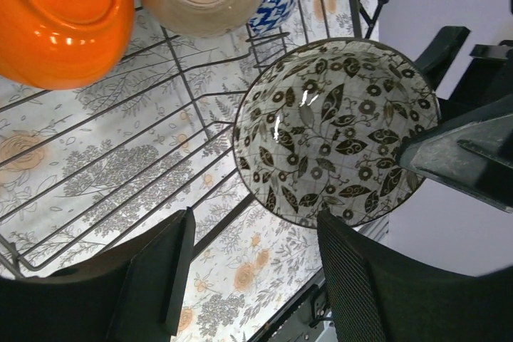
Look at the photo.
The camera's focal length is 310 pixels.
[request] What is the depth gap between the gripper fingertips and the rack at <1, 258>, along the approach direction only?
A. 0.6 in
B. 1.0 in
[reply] A. 0.6 in
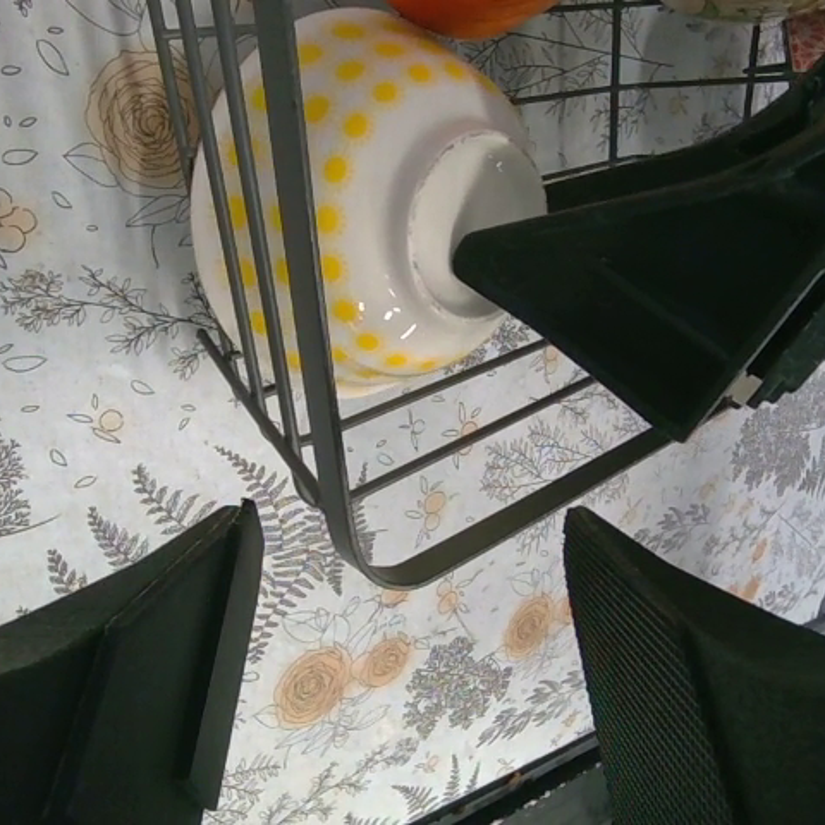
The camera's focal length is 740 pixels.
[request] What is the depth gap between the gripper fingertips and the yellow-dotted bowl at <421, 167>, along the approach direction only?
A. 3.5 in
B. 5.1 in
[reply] A. 3.5 in
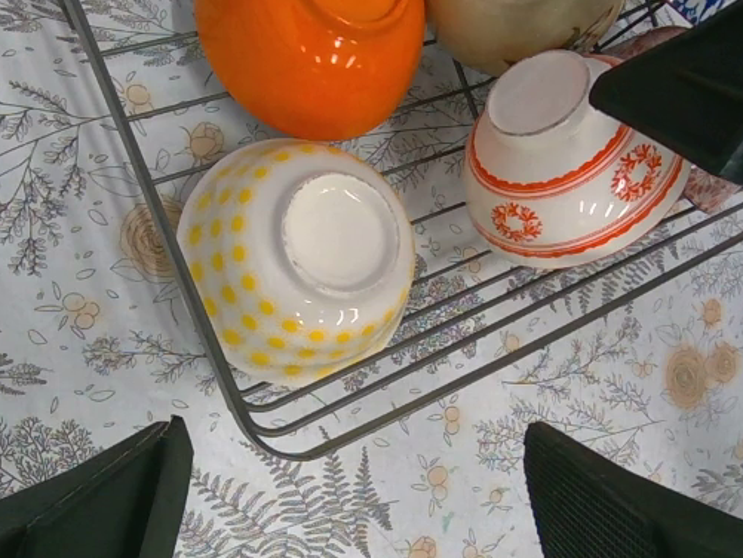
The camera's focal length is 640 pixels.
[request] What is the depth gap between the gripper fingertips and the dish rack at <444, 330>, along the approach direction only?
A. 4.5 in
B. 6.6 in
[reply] B. 6.6 in
